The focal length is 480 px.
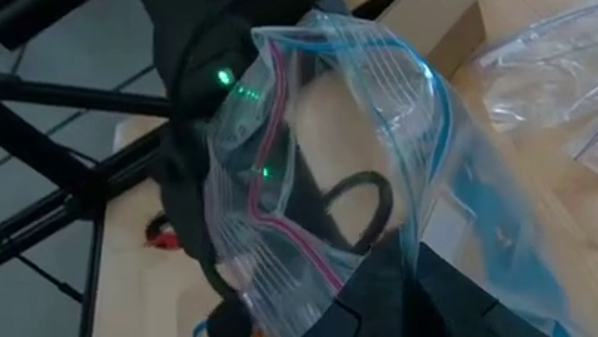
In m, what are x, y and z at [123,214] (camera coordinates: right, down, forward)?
(-0.236, 0.063, 0.684)

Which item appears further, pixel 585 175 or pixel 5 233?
pixel 5 233

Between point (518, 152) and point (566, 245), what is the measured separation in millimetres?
104

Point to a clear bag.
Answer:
(334, 167)

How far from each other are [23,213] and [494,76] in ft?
2.338

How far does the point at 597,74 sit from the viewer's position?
16.77 inches

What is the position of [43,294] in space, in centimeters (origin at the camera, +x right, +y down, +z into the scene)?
(-94.8, 47.4, 189.5)

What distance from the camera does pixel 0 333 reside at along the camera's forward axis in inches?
73.88

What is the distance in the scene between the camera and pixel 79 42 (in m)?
3.251

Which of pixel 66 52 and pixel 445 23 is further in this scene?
pixel 66 52

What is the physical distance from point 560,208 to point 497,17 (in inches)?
10.91

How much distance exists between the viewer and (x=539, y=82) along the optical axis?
0.457m

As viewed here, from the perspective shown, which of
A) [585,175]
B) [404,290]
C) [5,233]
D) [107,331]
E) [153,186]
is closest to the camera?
[404,290]

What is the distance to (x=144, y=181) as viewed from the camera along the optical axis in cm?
70.9

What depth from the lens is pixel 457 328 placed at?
0.208ft

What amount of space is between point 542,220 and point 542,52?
0.659 feet

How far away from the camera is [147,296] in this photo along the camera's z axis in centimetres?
56.2

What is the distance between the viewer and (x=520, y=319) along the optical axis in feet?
0.211
